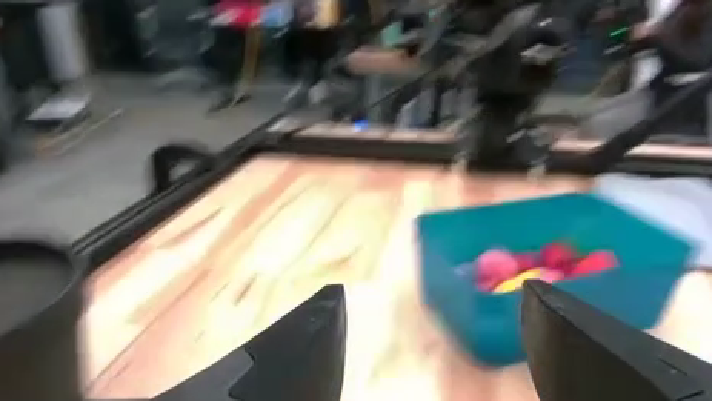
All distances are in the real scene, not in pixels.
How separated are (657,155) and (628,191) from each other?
0.450ft

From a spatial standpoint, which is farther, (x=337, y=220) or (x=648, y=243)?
(x=337, y=220)

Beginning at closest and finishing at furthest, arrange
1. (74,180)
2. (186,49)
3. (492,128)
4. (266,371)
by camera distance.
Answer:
(266,371)
(492,128)
(74,180)
(186,49)

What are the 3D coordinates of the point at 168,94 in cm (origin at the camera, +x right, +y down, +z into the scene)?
(-176.3, -99.7, 483.8)

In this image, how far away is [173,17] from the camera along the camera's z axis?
459.0cm

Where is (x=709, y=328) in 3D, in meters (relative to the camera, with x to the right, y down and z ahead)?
(0.274, 0.099, 0.364)

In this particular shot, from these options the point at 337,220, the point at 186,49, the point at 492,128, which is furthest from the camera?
the point at 186,49

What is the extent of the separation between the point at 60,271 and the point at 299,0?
12.666 feet

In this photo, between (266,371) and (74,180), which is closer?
(266,371)

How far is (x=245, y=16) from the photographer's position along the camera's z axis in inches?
157.29

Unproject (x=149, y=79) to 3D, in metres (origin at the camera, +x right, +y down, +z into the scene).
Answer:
(-1.986, -1.171, 4.971)

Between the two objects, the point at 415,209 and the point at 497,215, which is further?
the point at 415,209

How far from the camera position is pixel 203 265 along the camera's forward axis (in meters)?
0.471

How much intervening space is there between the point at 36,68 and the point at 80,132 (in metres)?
0.614

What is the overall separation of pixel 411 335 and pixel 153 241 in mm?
291

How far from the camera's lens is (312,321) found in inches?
3.30

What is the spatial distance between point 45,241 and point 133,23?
515.4cm

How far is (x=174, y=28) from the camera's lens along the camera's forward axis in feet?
15.162

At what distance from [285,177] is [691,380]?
64.5 centimetres

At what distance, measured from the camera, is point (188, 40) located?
15.129 feet

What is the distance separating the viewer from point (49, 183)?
294.3cm

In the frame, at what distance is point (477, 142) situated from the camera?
69.6 cm

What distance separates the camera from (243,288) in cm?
43.3
